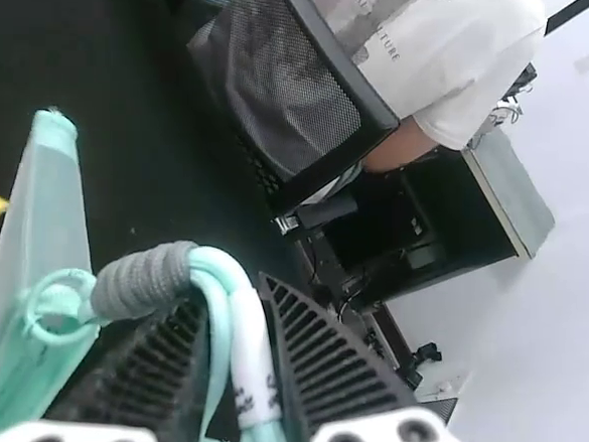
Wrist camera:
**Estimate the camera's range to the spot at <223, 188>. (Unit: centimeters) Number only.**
53.9

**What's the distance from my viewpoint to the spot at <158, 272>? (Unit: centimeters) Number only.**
11.6

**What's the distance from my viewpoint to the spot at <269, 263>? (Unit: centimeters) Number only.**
53.4

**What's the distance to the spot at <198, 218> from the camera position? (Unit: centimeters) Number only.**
48.9

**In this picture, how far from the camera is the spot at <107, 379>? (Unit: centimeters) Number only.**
8.8

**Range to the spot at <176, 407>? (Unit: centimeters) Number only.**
8.6

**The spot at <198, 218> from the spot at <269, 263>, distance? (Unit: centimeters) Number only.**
10.1

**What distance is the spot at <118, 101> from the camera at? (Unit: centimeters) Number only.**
48.5

